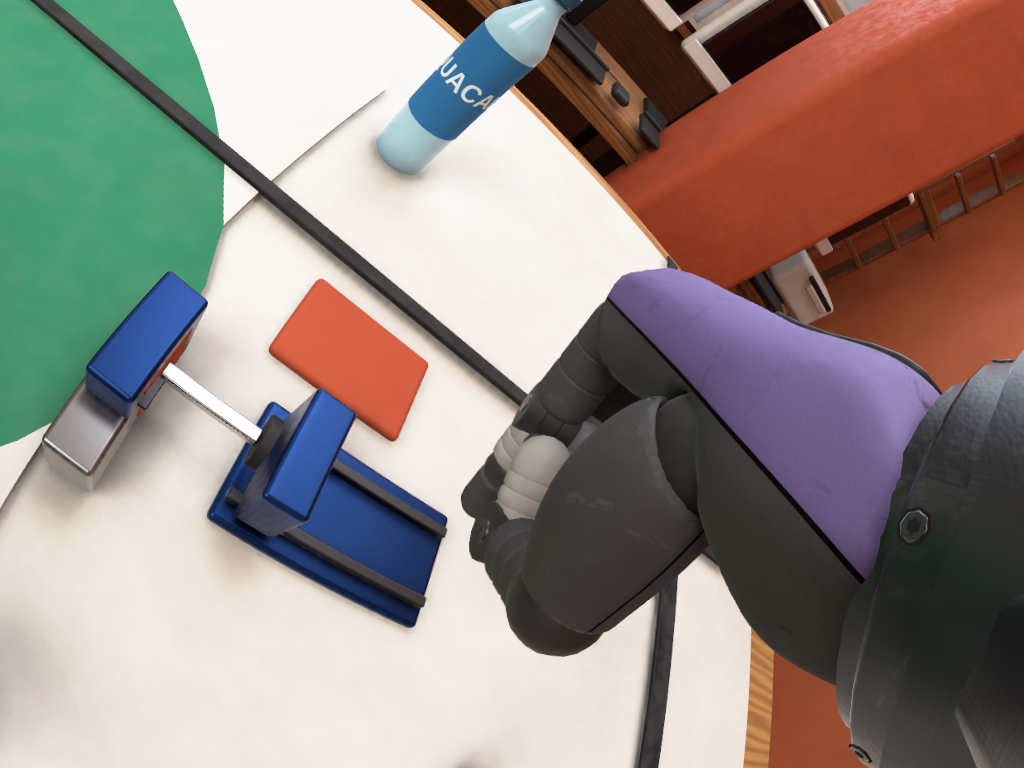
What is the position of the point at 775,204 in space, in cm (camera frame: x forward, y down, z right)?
(142.0, -54.8, 80.4)

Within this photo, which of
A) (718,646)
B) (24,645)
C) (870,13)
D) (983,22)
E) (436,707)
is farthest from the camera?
(870,13)

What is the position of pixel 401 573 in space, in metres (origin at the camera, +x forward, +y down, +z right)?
(0.409, 0.155, -0.090)

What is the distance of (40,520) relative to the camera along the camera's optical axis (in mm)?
234

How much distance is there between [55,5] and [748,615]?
703mm

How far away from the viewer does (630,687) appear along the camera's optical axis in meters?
0.554

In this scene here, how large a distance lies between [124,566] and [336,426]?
0.583 feet

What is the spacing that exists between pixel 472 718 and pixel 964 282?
10.784 feet

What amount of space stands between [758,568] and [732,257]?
5.706ft

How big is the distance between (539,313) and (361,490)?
38.3 cm

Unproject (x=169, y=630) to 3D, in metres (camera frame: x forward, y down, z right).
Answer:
(0.271, 0.161, -0.224)

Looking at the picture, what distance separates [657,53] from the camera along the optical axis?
251.8 centimetres

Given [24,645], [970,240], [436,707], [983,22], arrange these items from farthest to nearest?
[970,240], [983,22], [436,707], [24,645]

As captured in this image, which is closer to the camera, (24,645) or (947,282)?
(24,645)

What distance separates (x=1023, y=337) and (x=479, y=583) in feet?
9.583

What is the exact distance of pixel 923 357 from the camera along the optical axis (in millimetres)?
2235

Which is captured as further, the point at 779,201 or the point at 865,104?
the point at 779,201

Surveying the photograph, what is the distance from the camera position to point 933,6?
894 mm

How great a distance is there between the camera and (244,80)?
18.55 inches

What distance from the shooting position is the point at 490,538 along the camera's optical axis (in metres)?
0.129

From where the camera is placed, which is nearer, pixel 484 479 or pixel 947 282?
pixel 484 479

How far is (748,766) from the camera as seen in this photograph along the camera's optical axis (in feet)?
2.246

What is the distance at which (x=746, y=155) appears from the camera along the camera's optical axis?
4.378 feet
